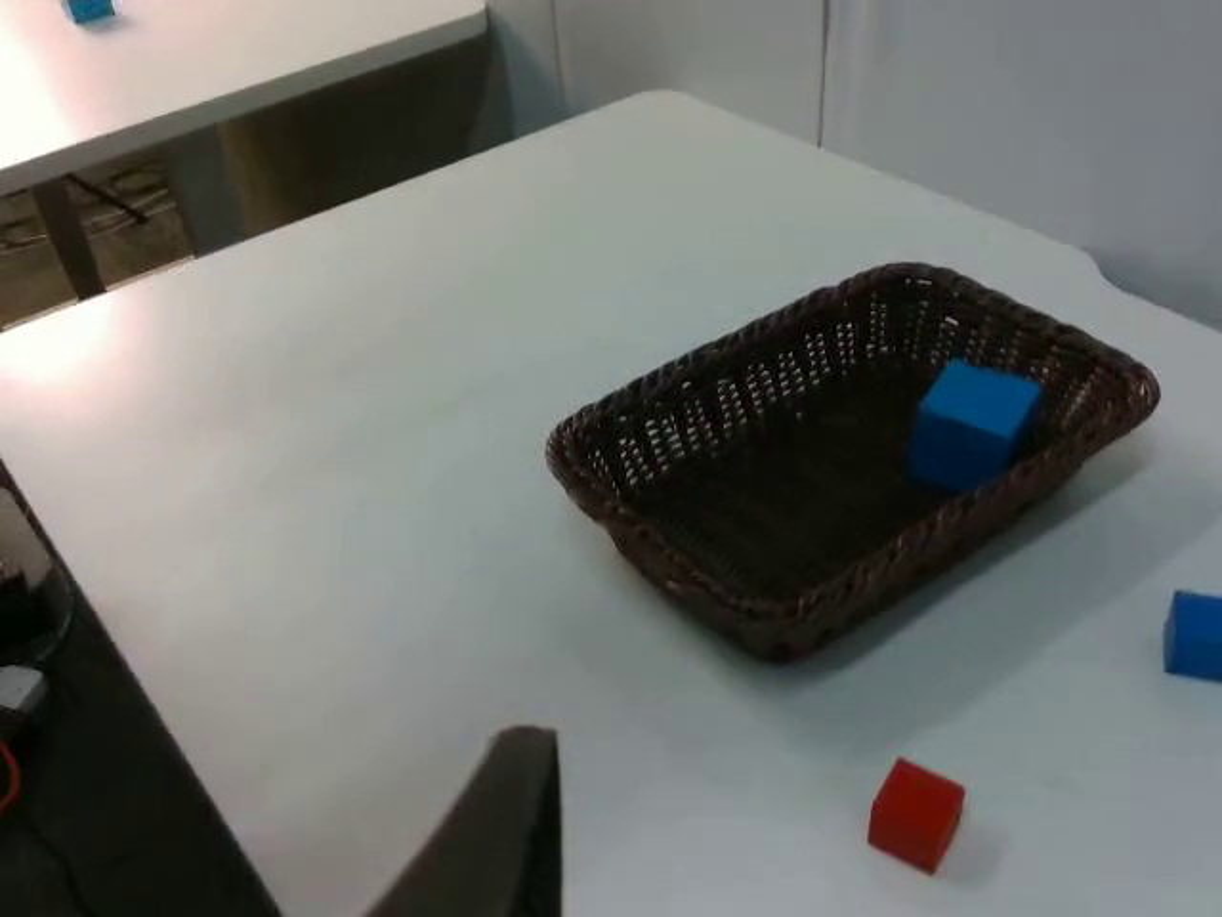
[request] narrower than 2 centimeters, the red cube?
[reply] No
[request] What depth does the camera see the basket at (centimeters)? Answer in a sentence.
[reply] From the lens, the basket is about 60.9 centimeters away.
